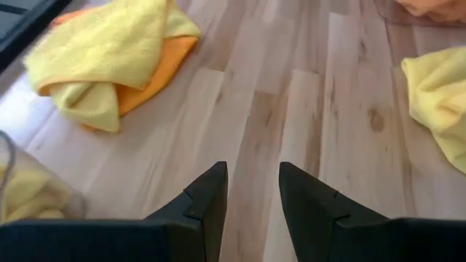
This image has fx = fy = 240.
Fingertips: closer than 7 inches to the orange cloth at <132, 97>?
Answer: nope
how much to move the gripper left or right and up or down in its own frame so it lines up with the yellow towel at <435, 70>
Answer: right: 8.9 inches; up: 1.2 inches
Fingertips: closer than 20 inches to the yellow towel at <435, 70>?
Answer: yep
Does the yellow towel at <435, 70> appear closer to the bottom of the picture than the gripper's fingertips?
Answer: nope
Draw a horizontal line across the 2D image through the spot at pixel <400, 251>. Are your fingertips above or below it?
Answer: above
